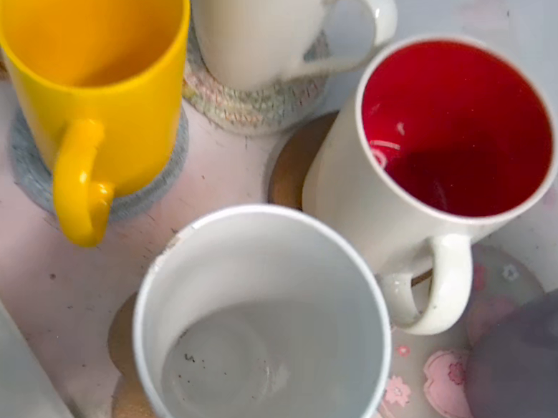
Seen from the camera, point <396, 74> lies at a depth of 25.7 cm.
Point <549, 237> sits 33.7 cm from the camera.
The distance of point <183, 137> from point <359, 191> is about 12.3 cm.
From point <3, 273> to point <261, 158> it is 16.8 cm.
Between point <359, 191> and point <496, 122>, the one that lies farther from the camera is point <496, 122>.
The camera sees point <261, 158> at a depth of 31.3 cm.
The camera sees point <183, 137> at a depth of 29.9 cm.
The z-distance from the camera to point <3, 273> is 24.3 cm.
